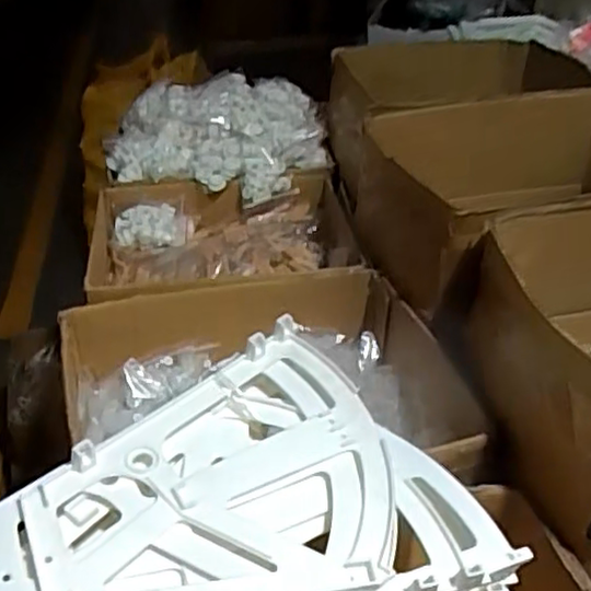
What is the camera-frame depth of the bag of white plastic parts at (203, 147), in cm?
101.9
